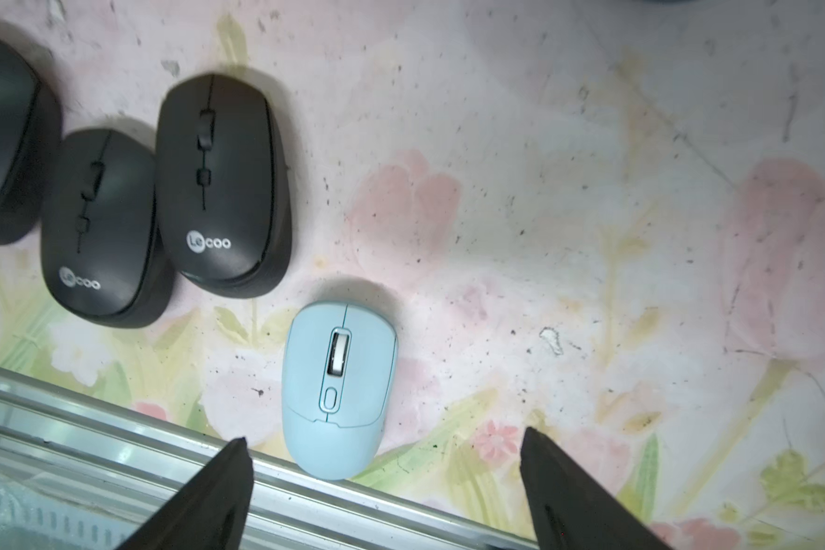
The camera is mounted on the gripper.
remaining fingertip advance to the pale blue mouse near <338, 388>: 0.053 m
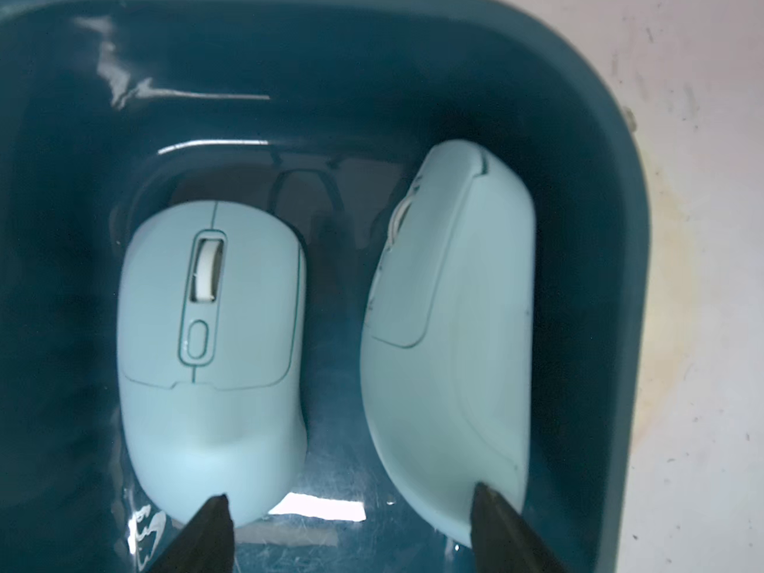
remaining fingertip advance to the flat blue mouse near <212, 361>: 0.029 m
